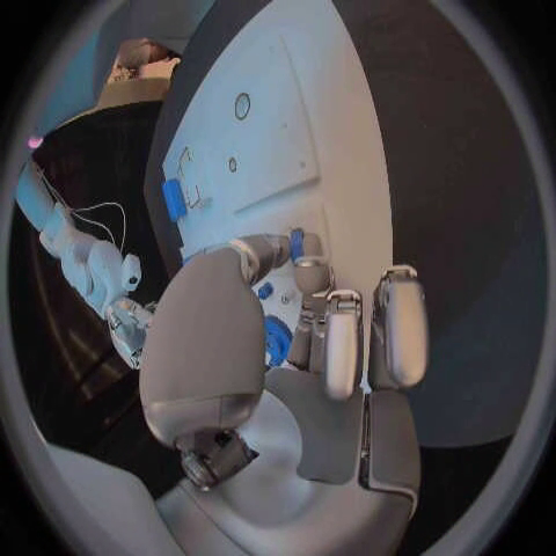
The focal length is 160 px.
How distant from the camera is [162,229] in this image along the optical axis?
16.36 inches

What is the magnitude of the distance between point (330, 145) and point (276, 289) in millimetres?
135

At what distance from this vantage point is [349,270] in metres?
0.130

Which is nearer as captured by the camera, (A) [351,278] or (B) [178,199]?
(A) [351,278]

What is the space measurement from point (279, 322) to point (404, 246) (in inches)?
6.28

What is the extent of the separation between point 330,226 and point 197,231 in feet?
0.755

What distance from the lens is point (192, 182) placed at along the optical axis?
192mm

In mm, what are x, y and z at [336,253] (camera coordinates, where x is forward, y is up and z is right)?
(131, 17, 49)

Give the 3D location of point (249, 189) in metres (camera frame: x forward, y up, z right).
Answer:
(0.151, 0.074, -0.032)

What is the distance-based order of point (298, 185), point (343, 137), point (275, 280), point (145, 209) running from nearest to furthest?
point (343, 137) < point (298, 185) < point (275, 280) < point (145, 209)

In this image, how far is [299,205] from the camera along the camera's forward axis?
0.132 metres

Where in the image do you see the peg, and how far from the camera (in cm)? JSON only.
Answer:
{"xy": [297, 242], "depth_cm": 12.7}

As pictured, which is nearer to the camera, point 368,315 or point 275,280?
point 368,315

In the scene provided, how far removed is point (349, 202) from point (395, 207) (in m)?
0.036

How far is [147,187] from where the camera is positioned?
1.321 feet

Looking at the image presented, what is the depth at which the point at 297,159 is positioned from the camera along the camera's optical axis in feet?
0.374

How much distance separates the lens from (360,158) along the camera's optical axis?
0.303 feet

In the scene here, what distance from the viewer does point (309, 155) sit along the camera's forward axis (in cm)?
10.8
